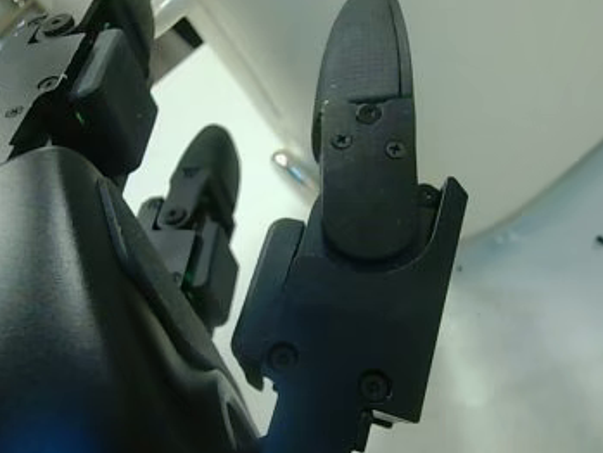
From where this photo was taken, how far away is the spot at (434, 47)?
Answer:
15.0 cm
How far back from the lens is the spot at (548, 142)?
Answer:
16.7 cm
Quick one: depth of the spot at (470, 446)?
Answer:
13.5 cm
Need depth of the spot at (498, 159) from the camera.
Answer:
16.5 cm
